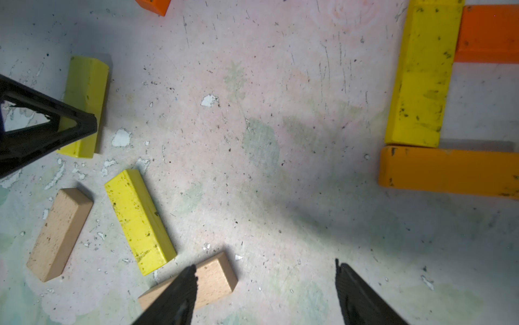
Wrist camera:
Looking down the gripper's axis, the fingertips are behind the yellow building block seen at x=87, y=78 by twelve centimetres.
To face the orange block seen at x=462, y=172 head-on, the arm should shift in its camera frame up.
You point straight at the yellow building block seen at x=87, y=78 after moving sixteen centimetres left and eight centimetres up.
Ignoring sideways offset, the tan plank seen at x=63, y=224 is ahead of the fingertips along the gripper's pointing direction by eight centimetres.
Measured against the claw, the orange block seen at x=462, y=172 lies right.
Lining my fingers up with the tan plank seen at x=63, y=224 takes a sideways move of twenty centimetres left.
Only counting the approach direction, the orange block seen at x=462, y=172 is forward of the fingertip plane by five centimetres.
